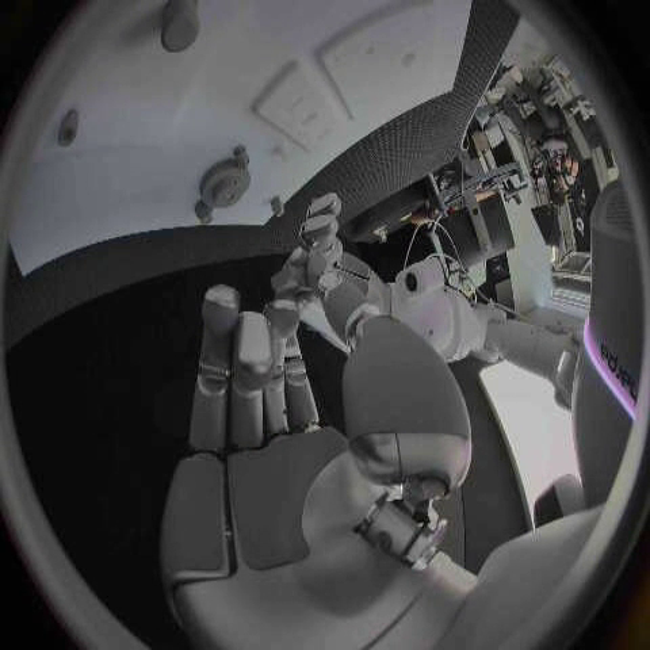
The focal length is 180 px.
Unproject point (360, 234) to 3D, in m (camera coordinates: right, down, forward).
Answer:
(0.310, -0.543, 1.297)

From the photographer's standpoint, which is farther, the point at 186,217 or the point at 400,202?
the point at 400,202

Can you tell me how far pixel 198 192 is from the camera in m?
0.164

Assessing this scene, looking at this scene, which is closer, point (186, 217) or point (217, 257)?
point (186, 217)

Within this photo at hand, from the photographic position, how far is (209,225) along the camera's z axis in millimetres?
239

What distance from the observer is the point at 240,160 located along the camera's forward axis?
5.83 inches

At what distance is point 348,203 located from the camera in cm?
47.9

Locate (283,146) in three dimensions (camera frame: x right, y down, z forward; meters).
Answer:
(-0.044, -0.171, 0.177)

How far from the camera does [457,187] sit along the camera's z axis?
794 millimetres

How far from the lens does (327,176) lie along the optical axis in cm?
29.4

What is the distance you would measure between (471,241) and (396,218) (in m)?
0.557

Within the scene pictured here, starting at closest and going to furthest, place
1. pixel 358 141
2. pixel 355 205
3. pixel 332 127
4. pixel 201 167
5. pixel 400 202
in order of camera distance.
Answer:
pixel 201 167
pixel 332 127
pixel 358 141
pixel 355 205
pixel 400 202

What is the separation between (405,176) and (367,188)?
0.446ft

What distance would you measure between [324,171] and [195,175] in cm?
21.1

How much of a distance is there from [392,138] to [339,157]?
0.105m

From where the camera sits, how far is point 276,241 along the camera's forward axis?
484mm

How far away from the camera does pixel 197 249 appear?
274mm

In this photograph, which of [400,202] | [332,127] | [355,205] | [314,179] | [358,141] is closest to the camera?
[332,127]

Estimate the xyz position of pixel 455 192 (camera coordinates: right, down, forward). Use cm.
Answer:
(84.6, -65.7, 83.5)

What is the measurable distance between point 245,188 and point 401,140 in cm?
28.9

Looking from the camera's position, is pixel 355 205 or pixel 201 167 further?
pixel 355 205

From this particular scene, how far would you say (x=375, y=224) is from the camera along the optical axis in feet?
3.919

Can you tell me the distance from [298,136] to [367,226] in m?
1.201
